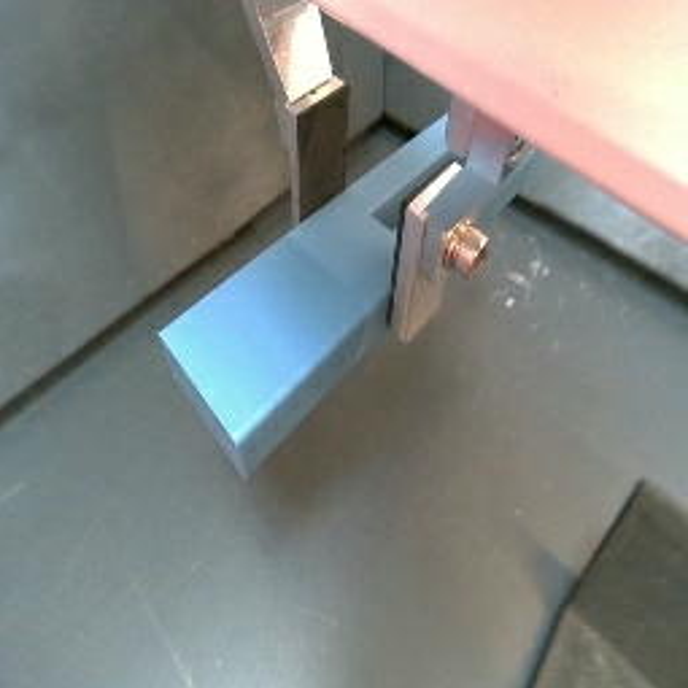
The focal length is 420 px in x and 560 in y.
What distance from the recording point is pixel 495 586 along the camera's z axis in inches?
6.11

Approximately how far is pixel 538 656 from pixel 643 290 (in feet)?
0.543

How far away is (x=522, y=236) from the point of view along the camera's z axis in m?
0.252

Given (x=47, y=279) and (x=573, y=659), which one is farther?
(x=47, y=279)

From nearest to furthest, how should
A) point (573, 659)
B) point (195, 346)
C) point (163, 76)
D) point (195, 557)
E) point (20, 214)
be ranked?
point (195, 346) → point (573, 659) → point (195, 557) → point (20, 214) → point (163, 76)

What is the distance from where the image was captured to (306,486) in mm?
174

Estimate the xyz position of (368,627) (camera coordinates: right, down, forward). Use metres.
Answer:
(0.009, 0.075, 0.148)

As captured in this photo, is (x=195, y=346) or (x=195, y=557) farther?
(x=195, y=557)

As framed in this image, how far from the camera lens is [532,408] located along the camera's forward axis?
194 millimetres

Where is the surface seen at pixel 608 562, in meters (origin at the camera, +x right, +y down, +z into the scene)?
(0.087, 0.054, 0.140)

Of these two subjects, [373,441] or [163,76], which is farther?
[163,76]

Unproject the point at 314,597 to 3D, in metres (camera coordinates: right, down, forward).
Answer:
(-0.011, 0.069, 0.153)

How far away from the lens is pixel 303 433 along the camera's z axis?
18.6 centimetres

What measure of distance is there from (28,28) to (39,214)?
0.205ft

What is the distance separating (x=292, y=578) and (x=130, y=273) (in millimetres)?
139

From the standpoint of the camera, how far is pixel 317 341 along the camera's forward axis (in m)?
0.117

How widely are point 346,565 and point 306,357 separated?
0.075 m

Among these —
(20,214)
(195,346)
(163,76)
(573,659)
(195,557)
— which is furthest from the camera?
(163,76)

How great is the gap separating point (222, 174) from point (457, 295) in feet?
0.457

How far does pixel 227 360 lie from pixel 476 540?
0.364 ft

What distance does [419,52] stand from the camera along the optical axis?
0.230 ft

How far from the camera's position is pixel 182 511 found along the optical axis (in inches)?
6.61

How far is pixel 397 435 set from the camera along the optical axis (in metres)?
0.186
